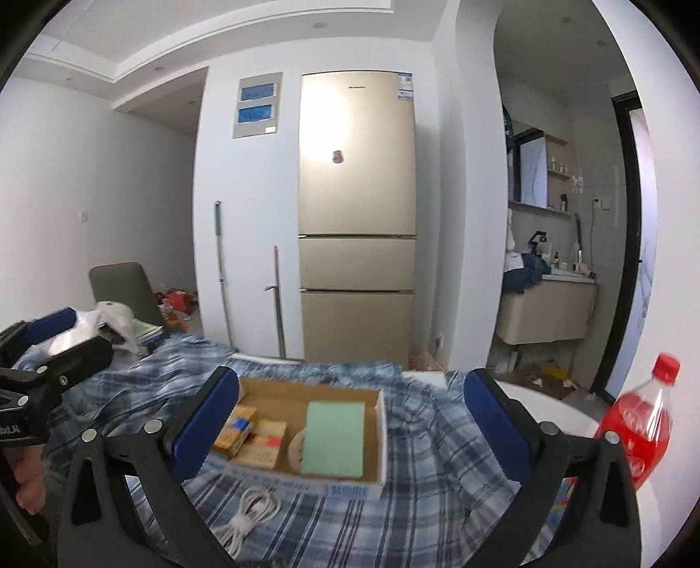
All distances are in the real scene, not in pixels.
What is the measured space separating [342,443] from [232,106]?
2.066 metres

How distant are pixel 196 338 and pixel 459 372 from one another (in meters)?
0.567

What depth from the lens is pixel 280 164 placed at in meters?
1.549

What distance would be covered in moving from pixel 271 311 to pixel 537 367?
2094 mm

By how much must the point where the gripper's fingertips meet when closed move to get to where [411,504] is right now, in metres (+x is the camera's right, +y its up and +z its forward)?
(0.069, -0.201, 0.095)

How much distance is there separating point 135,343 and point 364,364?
19.98 inches

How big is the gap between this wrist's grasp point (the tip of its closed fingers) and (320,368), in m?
0.412

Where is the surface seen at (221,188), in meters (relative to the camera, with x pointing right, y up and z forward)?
(-0.877, 0.707, 1.602)

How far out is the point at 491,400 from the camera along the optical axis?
0.080 meters

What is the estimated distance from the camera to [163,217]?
8.669 ft

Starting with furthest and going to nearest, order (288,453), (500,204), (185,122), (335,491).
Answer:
1. (185,122)
2. (500,204)
3. (288,453)
4. (335,491)

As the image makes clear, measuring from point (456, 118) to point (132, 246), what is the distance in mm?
3139

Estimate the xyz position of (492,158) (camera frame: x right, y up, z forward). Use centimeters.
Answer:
(71.5, 66.4, 107.8)

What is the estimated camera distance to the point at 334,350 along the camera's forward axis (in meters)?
1.287

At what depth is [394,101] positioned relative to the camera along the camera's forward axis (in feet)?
3.209

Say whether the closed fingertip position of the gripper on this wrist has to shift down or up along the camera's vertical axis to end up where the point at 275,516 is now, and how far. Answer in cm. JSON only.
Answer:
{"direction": "down", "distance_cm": 20.4}

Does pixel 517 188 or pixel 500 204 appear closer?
pixel 500 204

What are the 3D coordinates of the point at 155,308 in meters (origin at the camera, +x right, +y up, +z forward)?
(-0.888, -0.077, 0.999)

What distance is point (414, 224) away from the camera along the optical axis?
1119mm

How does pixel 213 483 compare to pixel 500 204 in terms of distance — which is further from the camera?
pixel 500 204

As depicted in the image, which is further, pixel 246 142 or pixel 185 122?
pixel 185 122

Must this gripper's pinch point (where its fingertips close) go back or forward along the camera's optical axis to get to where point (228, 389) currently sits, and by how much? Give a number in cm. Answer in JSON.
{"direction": "back", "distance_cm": 3.7}

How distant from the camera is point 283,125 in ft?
4.849

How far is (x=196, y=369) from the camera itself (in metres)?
0.462

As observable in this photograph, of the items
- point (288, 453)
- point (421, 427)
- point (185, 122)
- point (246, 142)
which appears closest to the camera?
point (288, 453)

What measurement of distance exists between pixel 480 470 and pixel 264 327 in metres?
1.775

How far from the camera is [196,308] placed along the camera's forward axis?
2936 mm
